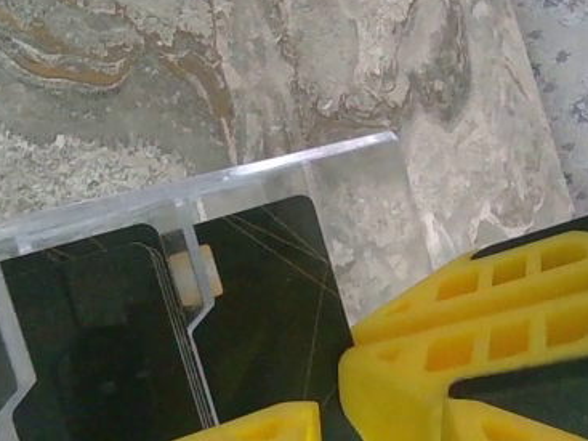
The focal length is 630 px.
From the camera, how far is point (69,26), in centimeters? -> 16.8
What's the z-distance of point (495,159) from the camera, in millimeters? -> 406
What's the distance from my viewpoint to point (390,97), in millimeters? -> 301
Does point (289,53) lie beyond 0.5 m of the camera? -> no
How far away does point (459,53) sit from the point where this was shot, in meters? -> 0.386
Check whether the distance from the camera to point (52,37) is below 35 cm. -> yes
